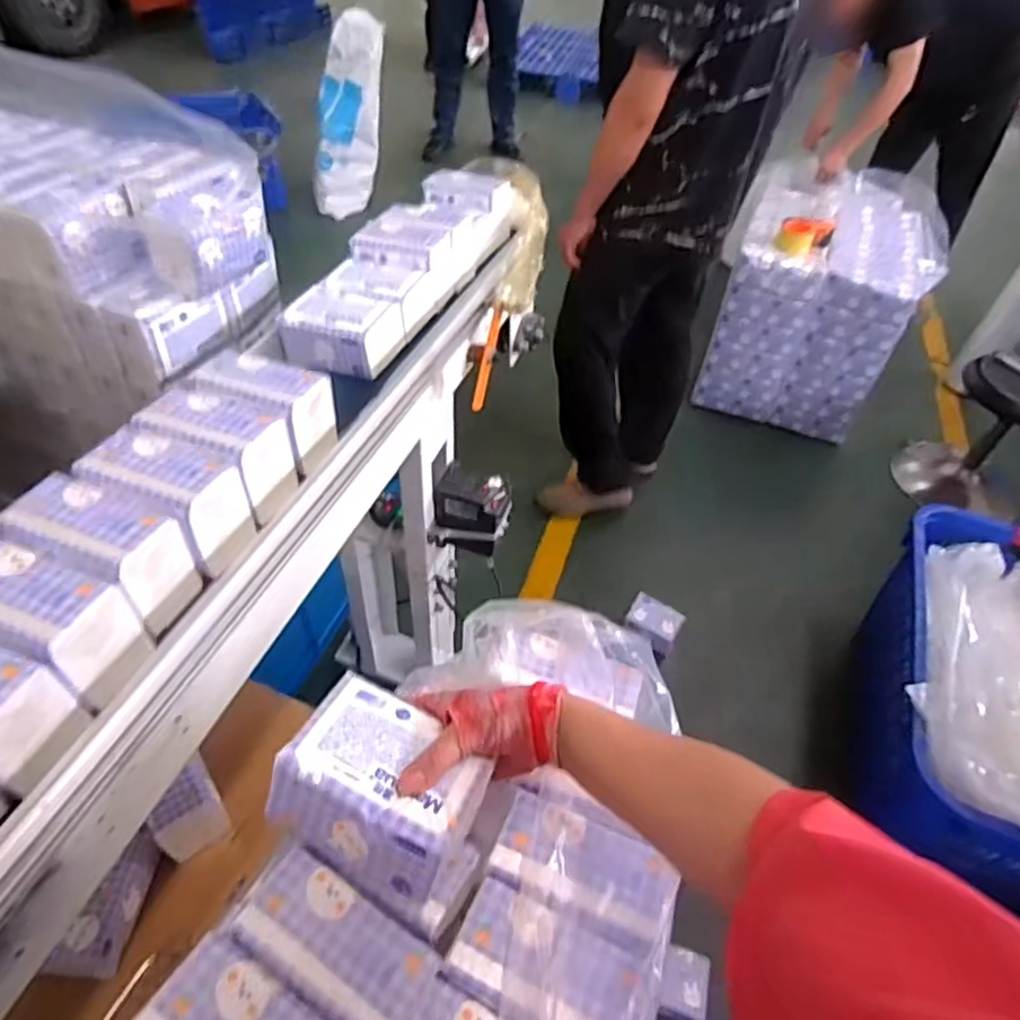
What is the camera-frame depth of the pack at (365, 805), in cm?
44.4
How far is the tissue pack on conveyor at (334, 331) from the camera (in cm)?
80.8
